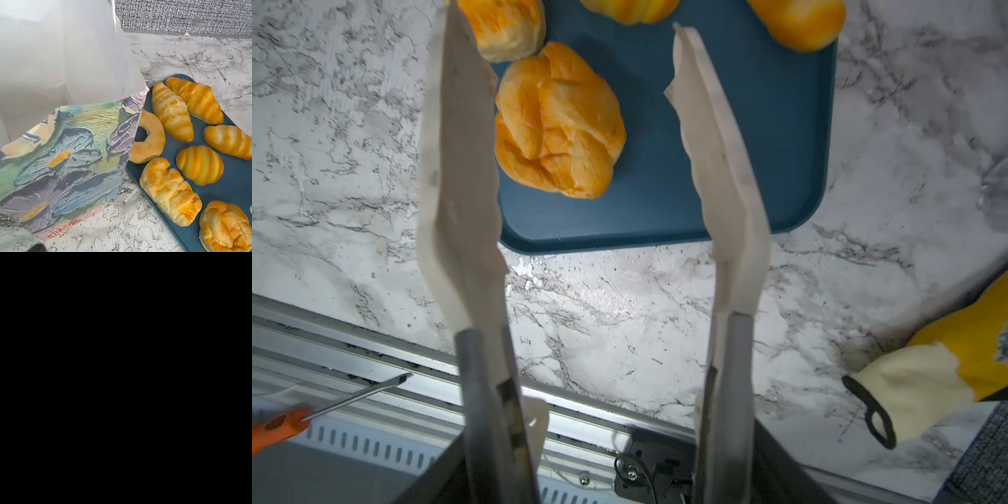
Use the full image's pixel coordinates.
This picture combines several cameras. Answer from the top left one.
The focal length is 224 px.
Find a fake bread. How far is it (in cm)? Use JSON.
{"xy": [200, 164], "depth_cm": 39.9}
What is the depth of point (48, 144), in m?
0.142
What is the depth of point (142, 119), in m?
0.433
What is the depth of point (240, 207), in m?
0.428
